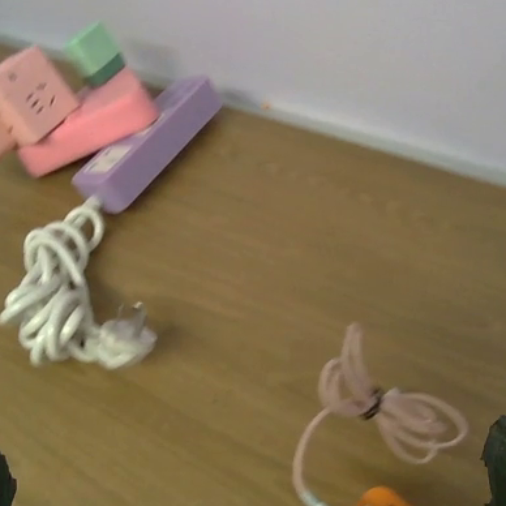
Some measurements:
Input: In OpenGL-style texture coordinates with v = 0 at the bottom of the image, which has the greater v, the pink socket cube at pixel 26,90 or the purple power strip?
Output: the pink socket cube
Input: Want the pink socket cube at pixel 26,90 farther from the image centre? Push it from which side, left or right?
Output: right
Input: A hand sweeping in sideways from the right side of the frame would come level with which one first, the purple power strip or the pink socket cube at pixel 26,90?
Output: the purple power strip
Input: If the gripper shifted slightly left, as seen from its camera, would its distance to the purple power strip become smaller or larger?
Output: smaller
Input: If the photo were flipped upside down, which of the pink socket cube at pixel 26,90 or the purple power strip would end up nearer the bottom edge?
Output: the pink socket cube
